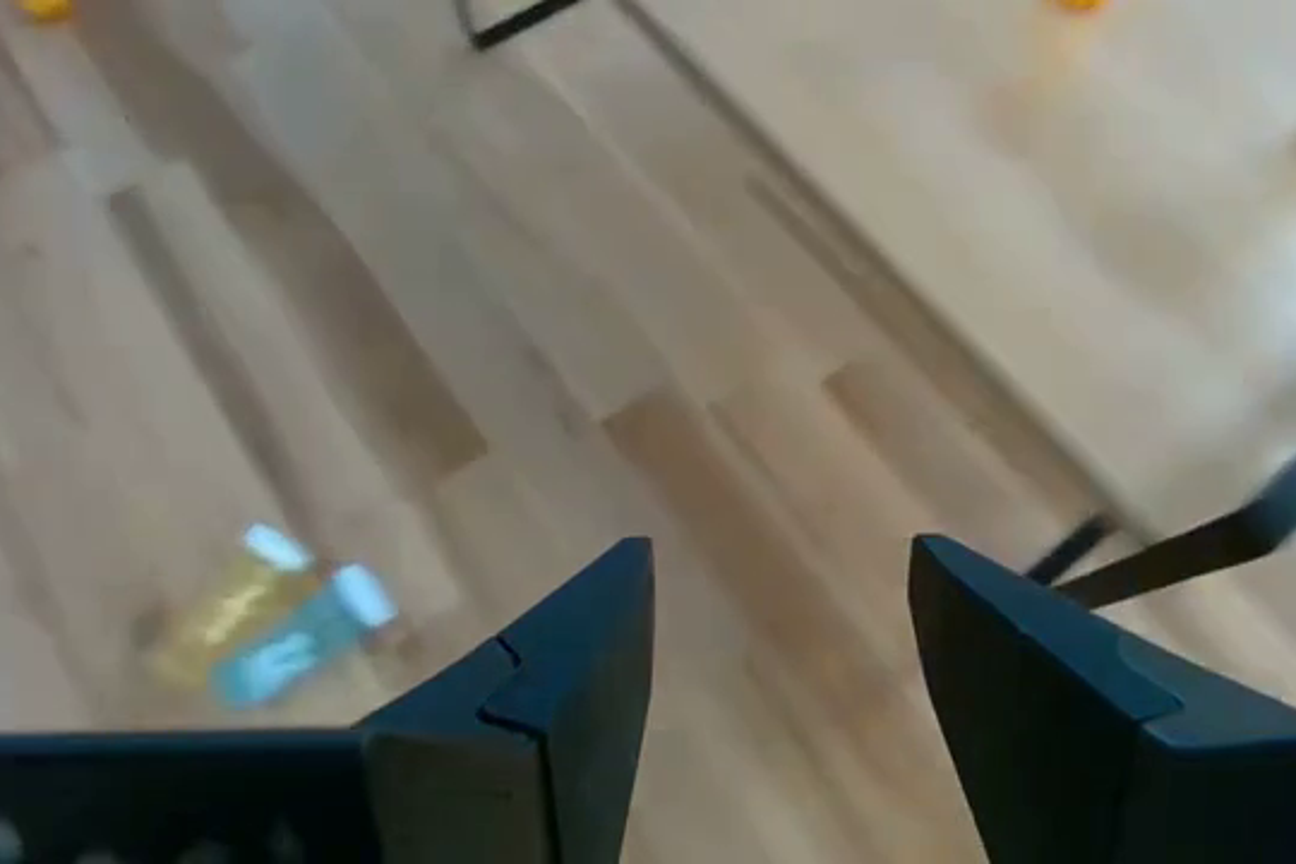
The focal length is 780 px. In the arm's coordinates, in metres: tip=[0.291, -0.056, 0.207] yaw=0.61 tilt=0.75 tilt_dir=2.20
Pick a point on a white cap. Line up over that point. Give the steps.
White cap: at (361, 591)
Where the gripper would land: (753, 689)
Error right in the image ≈ -0.163 m
Error up in the image ≈ 0.036 m
Image right, in the arm's axes = (cos(yaw), sin(yaw)) = (cos(0.61), sin(0.61)) = (0.820, 0.573)
Image up, in the arm's axes = (-sin(yaw), cos(yaw)) = (-0.573, 0.820)
Move = error right × image right + error up × image up = -0.163 × (0.820, 0.573) + 0.036 × (-0.573, 0.820) = (-0.154, -0.064) m
Goal = tip + move = (0.291, -0.056) + (-0.154, -0.064) = (0.137, -0.120) m
Distance to move = √((-0.154)² + (-0.064)²) = 0.167 m
Lined up already (within 0.02 m)? 0.167 ≥ 0.02, so no
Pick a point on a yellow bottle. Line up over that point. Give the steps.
Yellow bottle: at (270, 579)
Where the gripper would land: (753, 689)
Error right in the image ≈ -0.202 m
Error up in the image ≈ 0.041 m
Image right, in the arm's axes = (cos(yaw), sin(yaw)) = (cos(0.61), sin(0.61)) = (0.820, 0.573)
Image up, in the arm's axes = (-sin(yaw), cos(yaw)) = (-0.573, 0.820)
Move = error right × image right + error up × image up = -0.202 × (0.820, 0.573) + 0.041 × (-0.573, 0.820) = (-0.189, -0.082) m
Goal = tip + move = (0.291, -0.056) + (-0.189, -0.082) = (0.102, -0.138) m
Distance to move = √((-0.189)² + (-0.082)²) = 0.206 m
Lined up already (within 0.02 m)? 0.206 ≥ 0.02, so no
